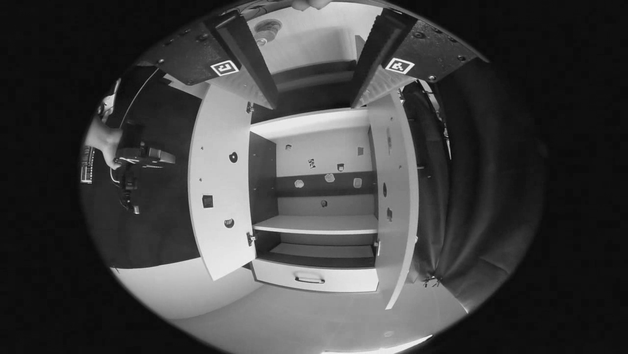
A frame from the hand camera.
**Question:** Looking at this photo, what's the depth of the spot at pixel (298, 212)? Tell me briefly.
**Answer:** The camera is 31.7 in from the spot at pixel (298, 212).

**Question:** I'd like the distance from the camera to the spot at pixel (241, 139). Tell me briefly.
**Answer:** 21.2 in or so.

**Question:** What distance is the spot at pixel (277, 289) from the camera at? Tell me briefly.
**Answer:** 61.7 in.

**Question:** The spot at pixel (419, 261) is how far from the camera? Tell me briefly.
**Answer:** 24.9 in from the camera.

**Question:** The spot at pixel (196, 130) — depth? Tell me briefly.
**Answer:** That's 13.2 in.

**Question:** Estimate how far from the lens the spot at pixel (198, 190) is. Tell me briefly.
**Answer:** About 13.6 in from the camera.

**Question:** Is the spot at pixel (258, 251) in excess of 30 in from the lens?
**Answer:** No.

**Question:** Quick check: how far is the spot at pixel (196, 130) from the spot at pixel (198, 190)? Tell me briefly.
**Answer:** About 7.6 in apart.

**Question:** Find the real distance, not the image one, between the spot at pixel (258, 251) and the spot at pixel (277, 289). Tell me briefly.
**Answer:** 69.3 in

